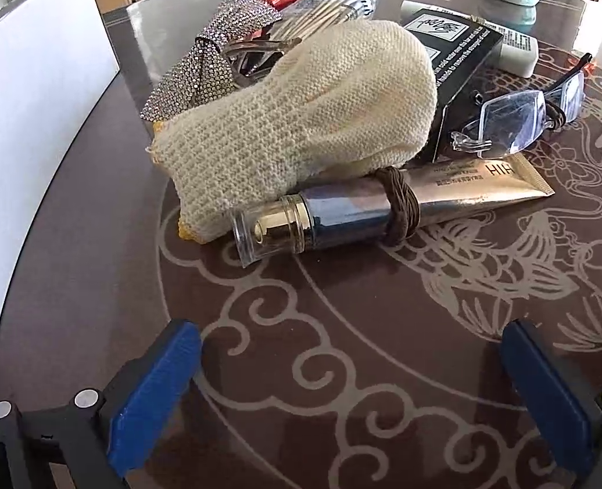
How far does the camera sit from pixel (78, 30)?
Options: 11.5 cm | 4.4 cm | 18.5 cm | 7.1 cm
18.5 cm
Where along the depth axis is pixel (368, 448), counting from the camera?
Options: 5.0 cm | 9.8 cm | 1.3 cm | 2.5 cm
9.8 cm
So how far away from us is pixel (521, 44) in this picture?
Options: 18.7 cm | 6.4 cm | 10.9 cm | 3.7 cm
18.7 cm
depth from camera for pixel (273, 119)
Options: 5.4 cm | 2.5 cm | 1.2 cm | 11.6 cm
11.6 cm
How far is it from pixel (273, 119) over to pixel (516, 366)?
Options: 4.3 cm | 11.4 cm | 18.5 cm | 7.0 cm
11.4 cm
